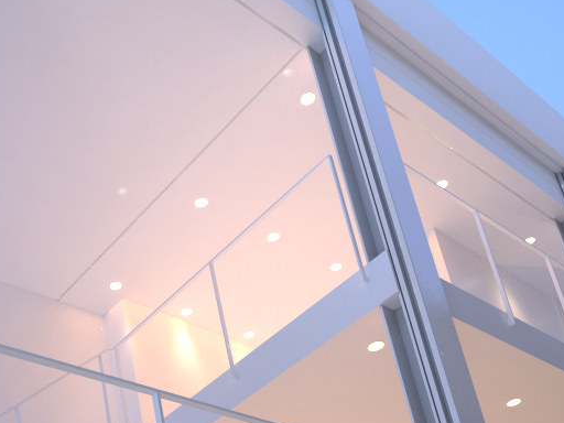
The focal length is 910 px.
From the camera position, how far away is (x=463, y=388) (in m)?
2.81

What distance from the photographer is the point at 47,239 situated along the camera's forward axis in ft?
14.0

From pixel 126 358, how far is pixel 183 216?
0.76 metres

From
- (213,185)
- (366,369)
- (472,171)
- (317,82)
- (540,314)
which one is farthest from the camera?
(540,314)

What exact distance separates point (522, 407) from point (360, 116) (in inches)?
55.3

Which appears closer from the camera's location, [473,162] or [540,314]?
[473,162]

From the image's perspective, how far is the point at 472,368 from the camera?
3.54 meters

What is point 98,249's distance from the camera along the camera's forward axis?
173 inches

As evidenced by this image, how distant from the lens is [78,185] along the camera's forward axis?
4.07 meters

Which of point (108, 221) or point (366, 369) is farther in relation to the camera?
point (108, 221)

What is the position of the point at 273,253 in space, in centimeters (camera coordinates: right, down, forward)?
(-4, 21, 470)

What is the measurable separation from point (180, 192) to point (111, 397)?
1.05m

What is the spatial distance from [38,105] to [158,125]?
18.9 inches

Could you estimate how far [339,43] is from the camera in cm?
368

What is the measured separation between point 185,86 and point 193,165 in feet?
1.36

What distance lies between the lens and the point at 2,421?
387 cm

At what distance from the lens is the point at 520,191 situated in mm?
4755

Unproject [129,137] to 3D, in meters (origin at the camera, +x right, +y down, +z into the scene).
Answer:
(-0.62, -0.28, 3.94)

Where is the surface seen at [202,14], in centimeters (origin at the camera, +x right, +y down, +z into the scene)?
(-29, -65, 361)

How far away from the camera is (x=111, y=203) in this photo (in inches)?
165

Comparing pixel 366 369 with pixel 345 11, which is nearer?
pixel 366 369

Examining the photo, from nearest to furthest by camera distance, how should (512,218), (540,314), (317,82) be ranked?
(317,82)
(512,218)
(540,314)

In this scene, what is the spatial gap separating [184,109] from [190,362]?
4.69 ft
